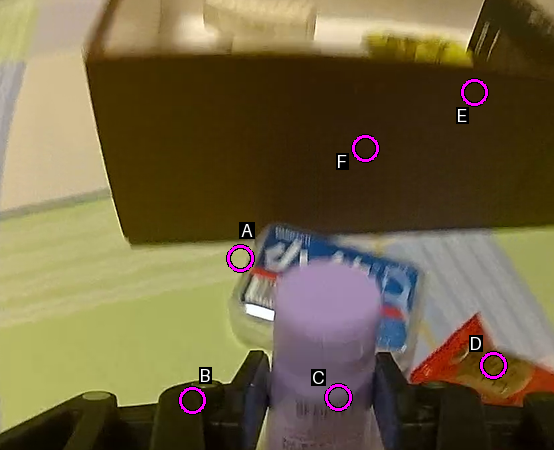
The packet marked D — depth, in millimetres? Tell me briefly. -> Close to 208 mm.
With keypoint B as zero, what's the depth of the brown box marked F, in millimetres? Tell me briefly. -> That's about 137 mm.
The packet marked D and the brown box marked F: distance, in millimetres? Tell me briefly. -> Close to 118 mm.
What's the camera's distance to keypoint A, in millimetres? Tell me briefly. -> Depth: 271 mm.
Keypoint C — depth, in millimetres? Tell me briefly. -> About 116 mm.
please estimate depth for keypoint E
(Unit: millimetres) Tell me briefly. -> I'd estimate 205 mm.
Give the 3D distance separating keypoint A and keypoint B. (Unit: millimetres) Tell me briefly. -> Roughly 180 mm.
